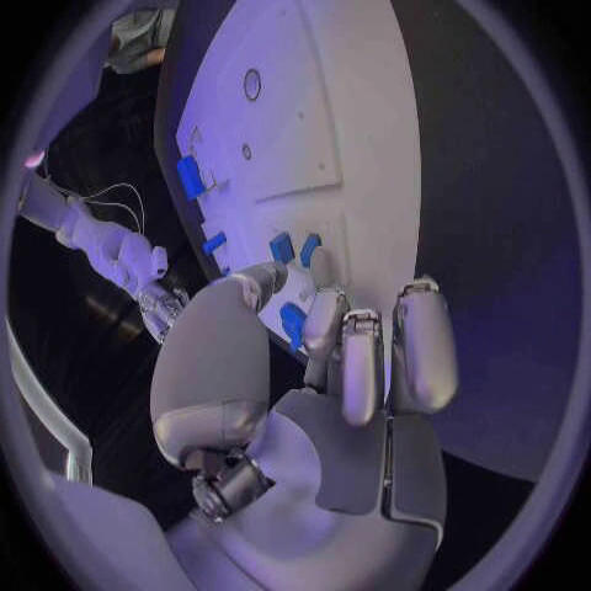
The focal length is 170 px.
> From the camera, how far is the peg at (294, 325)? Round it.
The peg at (294, 325) appears at a camera distance of 23 cm.
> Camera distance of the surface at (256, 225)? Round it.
The depth of the surface at (256, 225) is 20 cm.
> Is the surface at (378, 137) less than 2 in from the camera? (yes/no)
No
